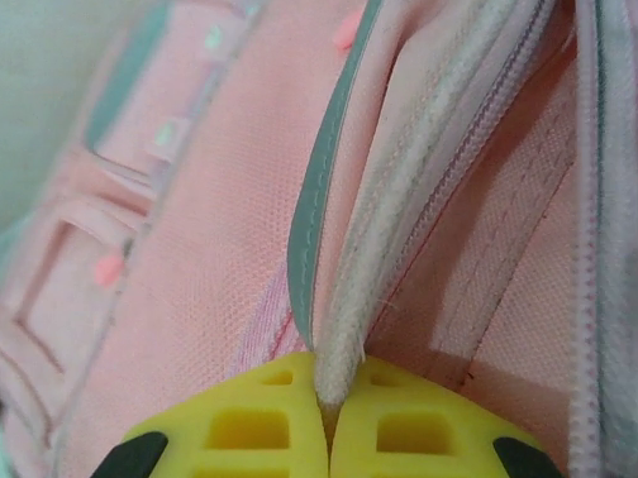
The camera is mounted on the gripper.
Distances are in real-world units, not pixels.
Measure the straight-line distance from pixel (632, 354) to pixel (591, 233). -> 1.8 centimeters
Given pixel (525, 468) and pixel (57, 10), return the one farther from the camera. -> pixel (57, 10)
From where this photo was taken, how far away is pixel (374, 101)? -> 9.9 centimeters
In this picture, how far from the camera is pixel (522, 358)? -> 8.1 centimeters
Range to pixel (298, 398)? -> 7.4 centimeters
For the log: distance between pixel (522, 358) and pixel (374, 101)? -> 5.5 centimeters
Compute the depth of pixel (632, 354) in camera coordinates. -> 6.8 centimeters
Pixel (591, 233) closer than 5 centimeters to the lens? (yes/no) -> no
